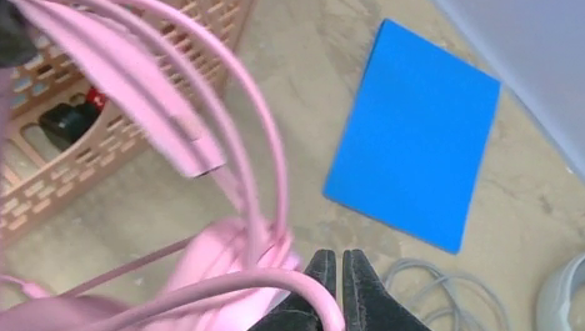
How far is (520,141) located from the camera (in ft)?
2.089

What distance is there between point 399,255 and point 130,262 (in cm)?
25.2

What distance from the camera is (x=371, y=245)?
20.90 inches

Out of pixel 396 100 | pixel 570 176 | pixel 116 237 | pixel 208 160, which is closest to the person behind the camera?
pixel 208 160

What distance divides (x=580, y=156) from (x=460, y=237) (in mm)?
222

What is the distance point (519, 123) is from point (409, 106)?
0.159 meters

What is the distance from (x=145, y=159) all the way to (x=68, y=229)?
88 millimetres

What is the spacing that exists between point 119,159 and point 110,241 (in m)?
0.070

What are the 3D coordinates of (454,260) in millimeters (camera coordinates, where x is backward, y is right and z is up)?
(-551, 170, -99)

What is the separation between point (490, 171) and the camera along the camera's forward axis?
0.606 meters

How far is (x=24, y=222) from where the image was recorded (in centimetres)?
43.5

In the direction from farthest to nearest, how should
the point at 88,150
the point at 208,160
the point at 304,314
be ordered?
the point at 88,150
the point at 208,160
the point at 304,314

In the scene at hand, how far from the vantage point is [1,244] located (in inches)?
16.99

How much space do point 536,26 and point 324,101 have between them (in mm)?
266

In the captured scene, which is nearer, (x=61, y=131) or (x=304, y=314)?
(x=304, y=314)

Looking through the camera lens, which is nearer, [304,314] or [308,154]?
[304,314]

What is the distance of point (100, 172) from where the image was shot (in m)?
0.472

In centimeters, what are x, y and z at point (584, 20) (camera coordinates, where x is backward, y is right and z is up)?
(-56.3, 31.3, 15.6)

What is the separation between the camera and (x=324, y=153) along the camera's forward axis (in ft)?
1.815

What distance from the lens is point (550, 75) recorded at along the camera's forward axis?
2.060ft

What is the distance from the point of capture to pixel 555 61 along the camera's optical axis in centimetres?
61.3

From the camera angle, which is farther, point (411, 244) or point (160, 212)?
point (411, 244)

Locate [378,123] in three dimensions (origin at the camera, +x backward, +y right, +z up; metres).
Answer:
(-0.576, 0.092, 0.045)
